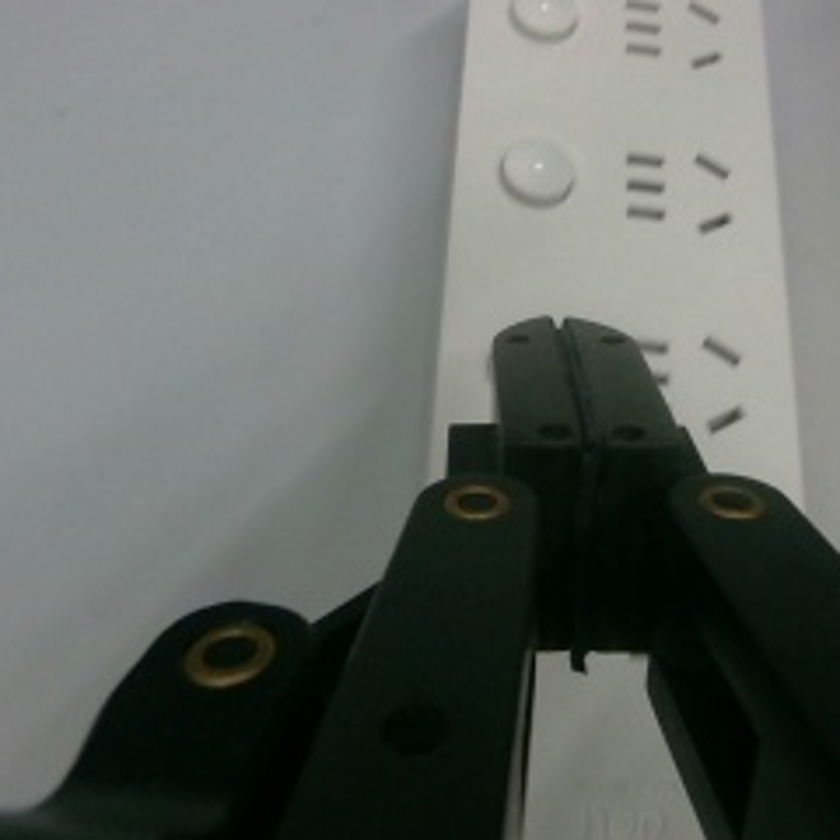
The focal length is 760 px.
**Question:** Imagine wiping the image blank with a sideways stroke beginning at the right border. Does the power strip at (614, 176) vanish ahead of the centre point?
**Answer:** yes

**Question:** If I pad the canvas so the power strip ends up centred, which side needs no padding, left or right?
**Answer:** left

